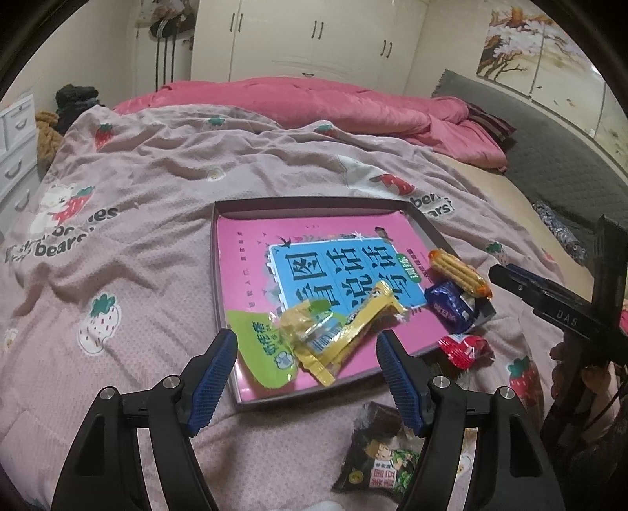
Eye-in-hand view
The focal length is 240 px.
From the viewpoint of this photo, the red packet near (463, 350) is 17cm away.
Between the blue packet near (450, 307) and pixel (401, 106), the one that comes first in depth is the blue packet near (450, 307).
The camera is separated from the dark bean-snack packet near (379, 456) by 13cm.
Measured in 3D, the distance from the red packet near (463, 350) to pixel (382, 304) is 9cm.
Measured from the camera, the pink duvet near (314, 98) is 62cm away.
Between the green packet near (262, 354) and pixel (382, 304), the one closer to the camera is the green packet near (262, 354).
